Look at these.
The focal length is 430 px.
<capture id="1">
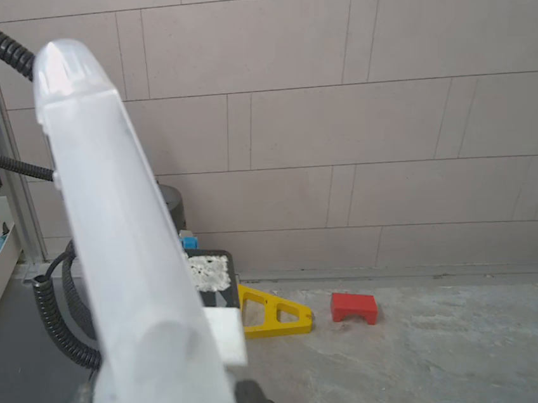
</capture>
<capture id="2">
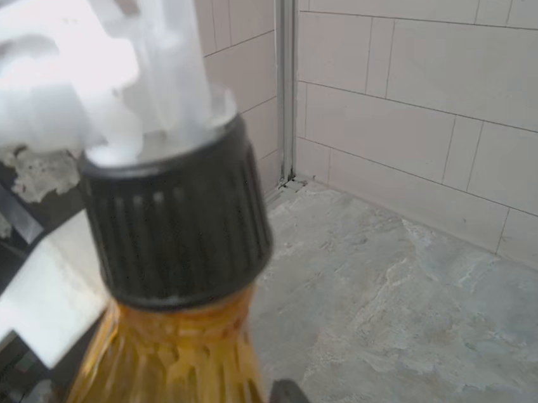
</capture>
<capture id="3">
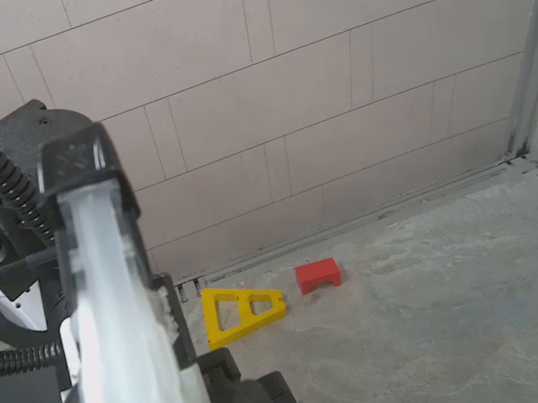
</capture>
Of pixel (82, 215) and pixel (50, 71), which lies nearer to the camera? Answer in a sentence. That's pixel (82, 215).
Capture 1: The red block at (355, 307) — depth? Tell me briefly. Somewhere near 716mm.
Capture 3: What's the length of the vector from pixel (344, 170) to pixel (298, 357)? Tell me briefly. Roughly 321mm in a straight line.
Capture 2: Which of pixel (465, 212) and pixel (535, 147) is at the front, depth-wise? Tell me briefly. Going with pixel (535, 147).
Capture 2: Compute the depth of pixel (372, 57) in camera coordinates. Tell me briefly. Estimated at 770mm.
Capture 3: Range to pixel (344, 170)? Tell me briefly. Looks like 813mm.
